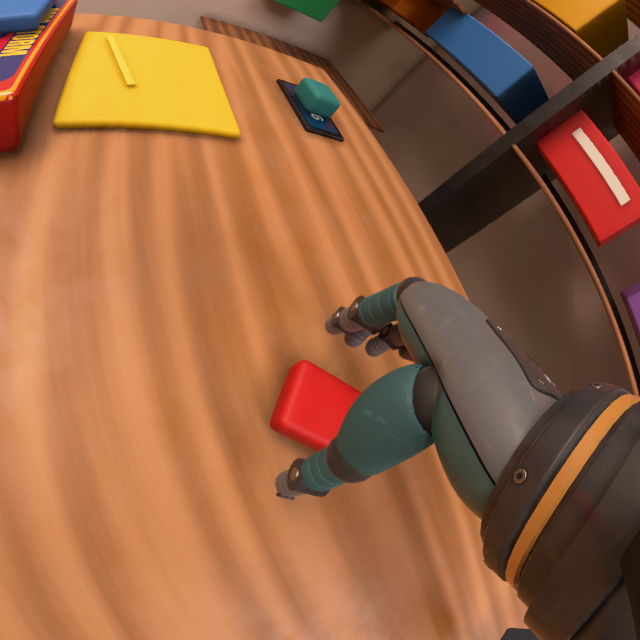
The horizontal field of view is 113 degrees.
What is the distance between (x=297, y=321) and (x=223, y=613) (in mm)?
207

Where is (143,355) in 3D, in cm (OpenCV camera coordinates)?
(-10.2, 2.1, 16.8)

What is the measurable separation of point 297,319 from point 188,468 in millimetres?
133

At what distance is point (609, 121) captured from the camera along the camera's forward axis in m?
0.504

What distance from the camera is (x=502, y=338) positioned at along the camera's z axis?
0.092m

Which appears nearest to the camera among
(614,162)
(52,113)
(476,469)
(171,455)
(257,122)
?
(476,469)

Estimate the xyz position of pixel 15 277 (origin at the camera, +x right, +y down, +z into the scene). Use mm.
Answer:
(-183, -26, 132)

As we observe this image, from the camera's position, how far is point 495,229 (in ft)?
3.796

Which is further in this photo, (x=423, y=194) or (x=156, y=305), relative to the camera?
(x=423, y=194)

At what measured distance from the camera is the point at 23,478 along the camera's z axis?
0.328ft

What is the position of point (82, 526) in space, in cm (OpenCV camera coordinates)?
(-12.0, 10.5, 10.9)

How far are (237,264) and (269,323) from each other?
51 millimetres

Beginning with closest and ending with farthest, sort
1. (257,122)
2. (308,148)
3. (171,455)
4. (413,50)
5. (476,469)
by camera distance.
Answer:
(476,469)
(171,455)
(257,122)
(308,148)
(413,50)

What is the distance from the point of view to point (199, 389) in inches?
7.09

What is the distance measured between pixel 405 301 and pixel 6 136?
29.5 cm

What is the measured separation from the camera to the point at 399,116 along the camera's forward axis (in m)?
1.382

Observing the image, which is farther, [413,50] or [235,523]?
[413,50]

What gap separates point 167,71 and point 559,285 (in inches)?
51.65

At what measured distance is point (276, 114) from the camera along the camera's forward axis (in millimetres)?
361

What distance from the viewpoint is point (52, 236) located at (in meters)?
0.155

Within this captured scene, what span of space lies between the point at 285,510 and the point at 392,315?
13.5 cm

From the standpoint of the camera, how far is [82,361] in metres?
0.145

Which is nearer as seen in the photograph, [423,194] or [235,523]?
[235,523]
